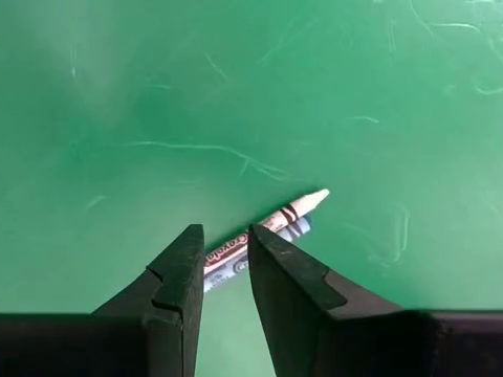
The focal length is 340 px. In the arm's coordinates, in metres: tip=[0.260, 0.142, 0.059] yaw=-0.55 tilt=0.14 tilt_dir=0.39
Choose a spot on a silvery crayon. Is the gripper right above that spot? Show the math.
Silvery crayon: at (296, 229)
Going straight down, the gripper lands at: (212, 192)
Error right in the picture: about 0.044 m
Error up in the picture: about -0.021 m
Picture right, in the arm's axes = (cos(yaw), sin(yaw)) = (cos(-0.55), sin(-0.55)) = (0.853, -0.523)
Picture up, in the arm's axes = (-sin(yaw), cos(yaw)) = (0.523, 0.853)
Move = error right * picture right + error up * picture up = 0.044 * (0.853, -0.523) + (-0.021) * (0.523, 0.853) = (0.027, -0.041) m
New position = tip + move = (0.260, 0.142) + (0.027, -0.041) = (0.287, 0.101) m
Distance to move = sqrt(0.027^2 + (-0.041)^2) = 0.049 m
Lined up (within 0.02 m)? 0.049 >= 0.02, so no
